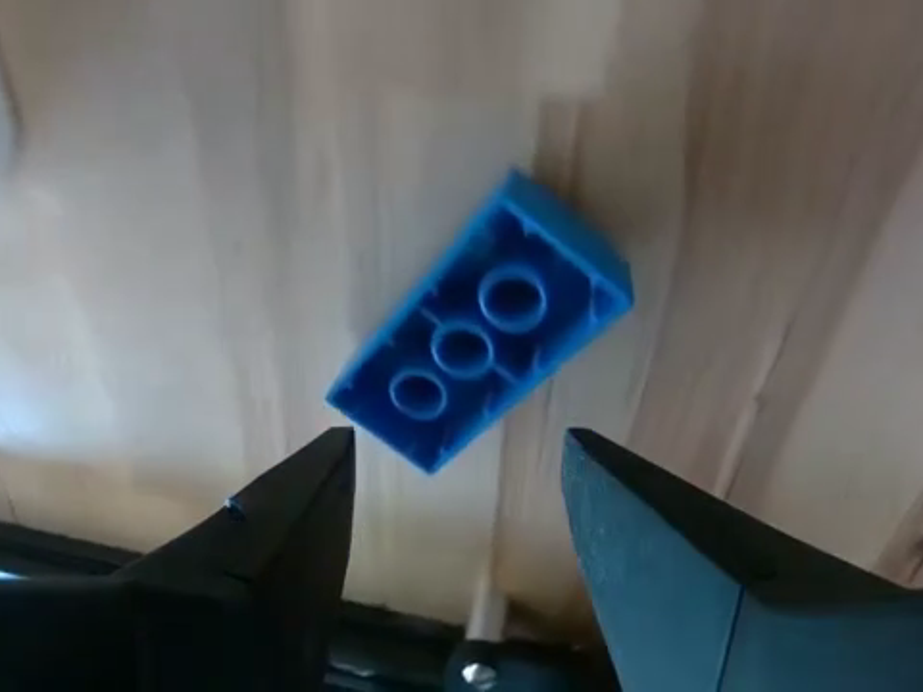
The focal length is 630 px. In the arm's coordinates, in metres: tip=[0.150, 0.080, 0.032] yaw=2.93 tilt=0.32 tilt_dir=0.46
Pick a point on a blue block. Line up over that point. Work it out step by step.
Blue block: pixel (525, 289)
Where the gripper would land: (492, 375)
Offset right in the image ≈ 0.005 m
Offset up in the image ≈ 0.019 m
Image right, in the arm's axes = (cos(yaw), sin(yaw)) = (cos(2.93), sin(2.93)) = (-0.978, 0.210)
Image up, in the arm's axes = (-sin(yaw), cos(yaw)) = (-0.210, -0.978)
Move = offset right · image right + offset up · image up = 0.005 · (-0.978, 0.210) + 0.019 · (-0.210, -0.978) = (-0.009, -0.018) m
Target = tip + move = (0.150, 0.080) + (-0.009, -0.018) = (0.141, 0.062) m
Distance to move = √((-0.009)² + (-0.018)²) = 0.02012 m
Lined up before moving (within 0.02 m)? 0.02012 ≥ 0.02, so no
